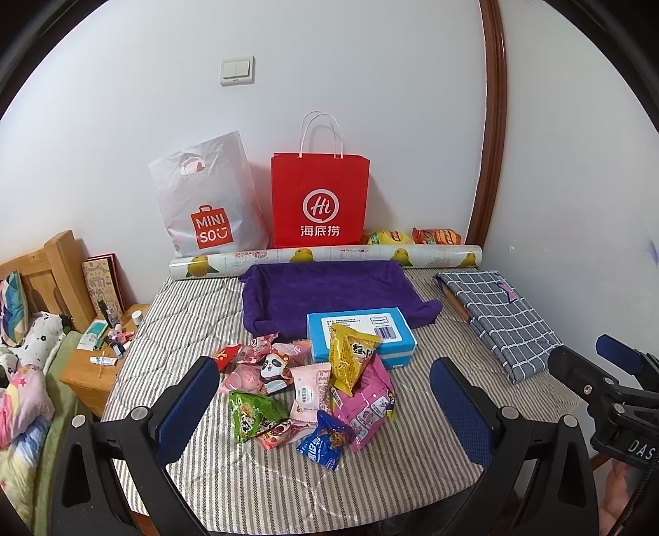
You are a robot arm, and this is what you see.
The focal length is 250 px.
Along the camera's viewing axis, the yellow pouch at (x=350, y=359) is 30.0cm out.
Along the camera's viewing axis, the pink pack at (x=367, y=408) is 27.2cm out.
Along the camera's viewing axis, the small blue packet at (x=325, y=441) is 25.5cm out.
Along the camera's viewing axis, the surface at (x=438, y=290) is 58.6cm out.
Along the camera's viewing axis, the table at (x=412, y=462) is 25.0cm out.
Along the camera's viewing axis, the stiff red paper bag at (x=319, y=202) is 56.8cm out.
